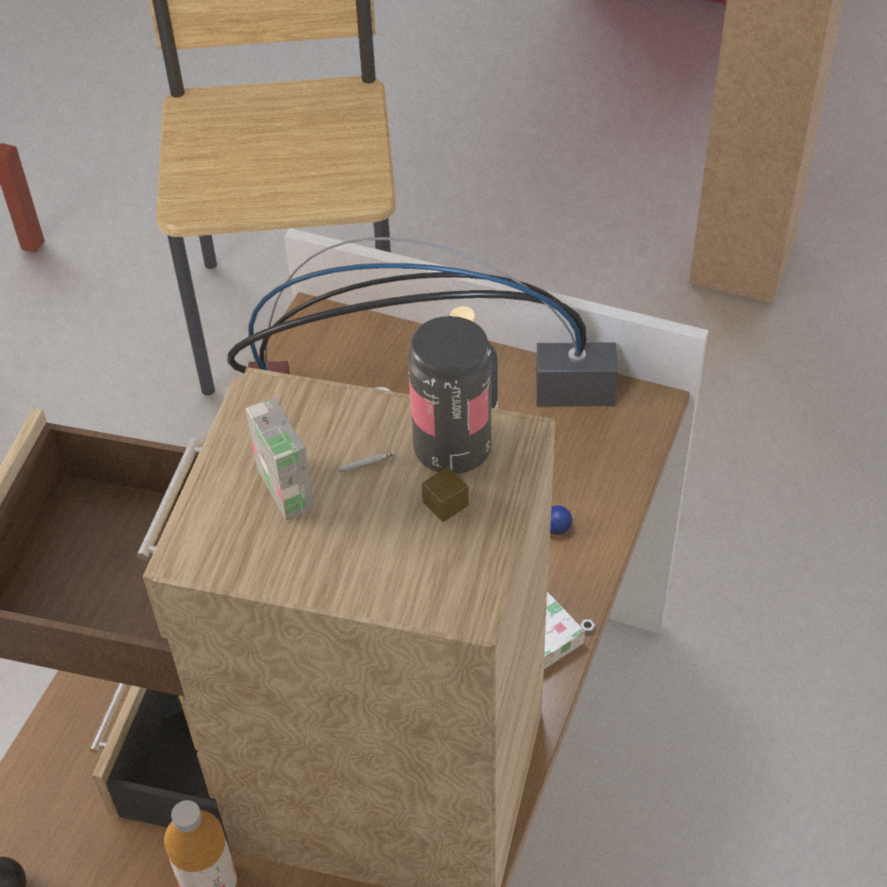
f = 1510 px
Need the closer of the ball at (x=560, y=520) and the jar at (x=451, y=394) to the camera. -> the jar
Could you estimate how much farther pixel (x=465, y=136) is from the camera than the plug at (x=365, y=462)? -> roughly 7.2 ft
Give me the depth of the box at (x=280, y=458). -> roughly 4.3 ft
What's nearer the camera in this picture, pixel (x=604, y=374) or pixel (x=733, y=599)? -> pixel (x=604, y=374)
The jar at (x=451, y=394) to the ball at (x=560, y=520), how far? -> roughly 2.4 ft
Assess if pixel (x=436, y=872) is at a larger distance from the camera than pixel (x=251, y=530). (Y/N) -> Y
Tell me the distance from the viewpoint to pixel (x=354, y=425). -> roughly 4.8 ft
